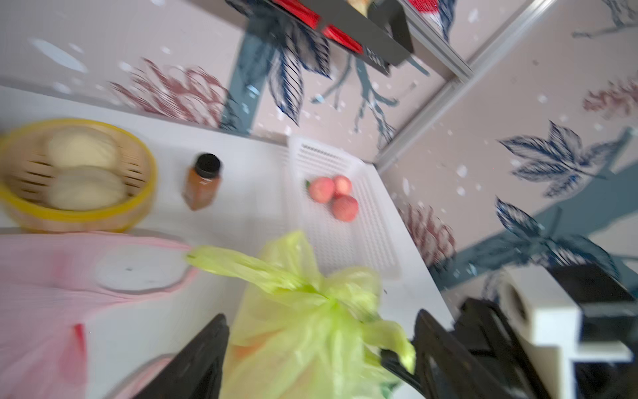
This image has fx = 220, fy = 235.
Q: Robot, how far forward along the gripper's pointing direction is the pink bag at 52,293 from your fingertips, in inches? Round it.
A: 5
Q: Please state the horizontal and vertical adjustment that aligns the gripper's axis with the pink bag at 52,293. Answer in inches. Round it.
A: left by 13, down by 5
